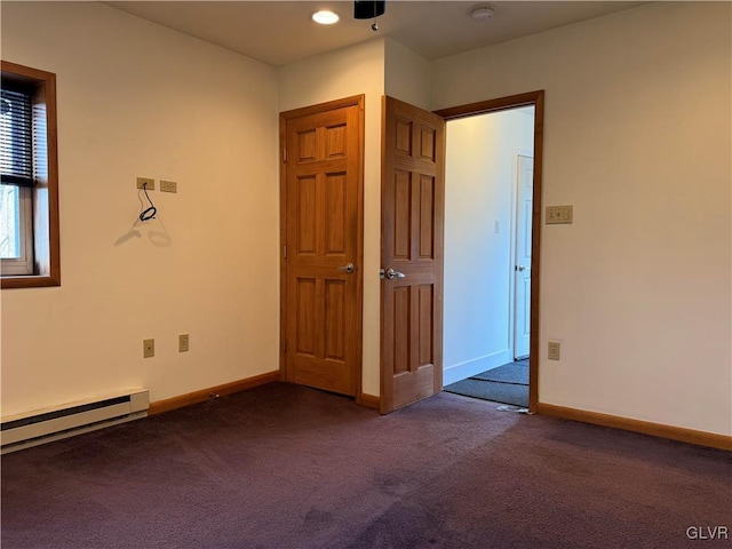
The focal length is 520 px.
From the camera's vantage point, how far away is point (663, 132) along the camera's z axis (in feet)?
9.16

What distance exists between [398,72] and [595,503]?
265 cm

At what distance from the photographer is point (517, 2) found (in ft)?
9.14

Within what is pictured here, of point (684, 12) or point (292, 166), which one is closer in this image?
point (684, 12)

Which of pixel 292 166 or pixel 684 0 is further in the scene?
pixel 292 166

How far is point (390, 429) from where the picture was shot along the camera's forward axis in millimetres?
2951

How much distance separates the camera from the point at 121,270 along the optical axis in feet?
9.84

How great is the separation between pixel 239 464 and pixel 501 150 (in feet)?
10.9

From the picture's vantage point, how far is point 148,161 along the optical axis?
310cm

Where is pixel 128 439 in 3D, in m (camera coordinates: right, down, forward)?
(-1.25, 0.87, 2.73)

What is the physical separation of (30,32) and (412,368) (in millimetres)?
2830

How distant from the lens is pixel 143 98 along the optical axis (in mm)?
3066

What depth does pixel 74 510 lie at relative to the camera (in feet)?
6.63

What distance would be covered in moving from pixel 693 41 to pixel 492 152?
5.94ft

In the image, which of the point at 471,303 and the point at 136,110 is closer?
the point at 136,110

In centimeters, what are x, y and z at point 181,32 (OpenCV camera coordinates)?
(-114, -150, 322)

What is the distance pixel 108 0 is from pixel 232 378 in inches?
94.6

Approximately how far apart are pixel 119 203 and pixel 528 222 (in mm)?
3568

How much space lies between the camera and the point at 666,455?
258cm

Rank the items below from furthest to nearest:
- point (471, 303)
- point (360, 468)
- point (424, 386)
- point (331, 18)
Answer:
point (471, 303) → point (424, 386) → point (331, 18) → point (360, 468)

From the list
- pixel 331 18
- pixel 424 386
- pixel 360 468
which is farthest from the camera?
pixel 424 386

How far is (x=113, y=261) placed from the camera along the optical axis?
116 inches

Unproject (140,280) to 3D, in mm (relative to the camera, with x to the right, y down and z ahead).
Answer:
(-1342, 37, 3088)
